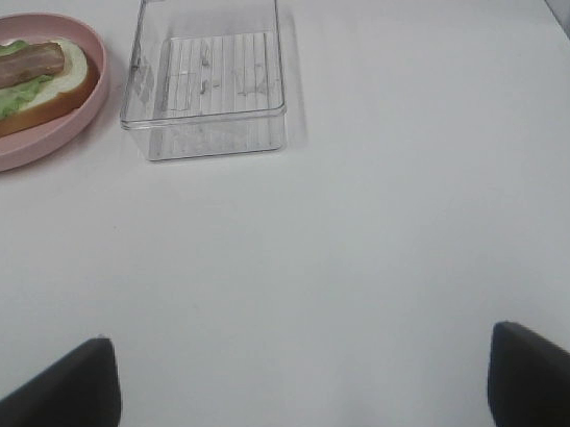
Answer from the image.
What side-to-side motion aligns the claw with the plate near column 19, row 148 (m)? No need to be exact. Just the number. Positive means right. -0.22
How far past the fingertips, in the pointing direction, is the plate (m)? No need to be exact. Just the number. 0.33
